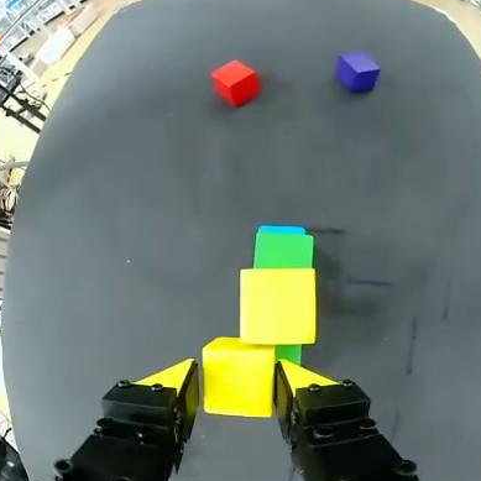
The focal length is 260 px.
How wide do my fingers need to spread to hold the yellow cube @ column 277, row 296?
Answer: approximately 30 mm
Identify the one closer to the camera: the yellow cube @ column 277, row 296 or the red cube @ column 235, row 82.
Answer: the yellow cube
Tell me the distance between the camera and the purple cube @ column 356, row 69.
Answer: approximately 170 mm
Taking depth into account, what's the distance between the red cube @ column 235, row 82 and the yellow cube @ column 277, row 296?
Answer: approximately 192 mm
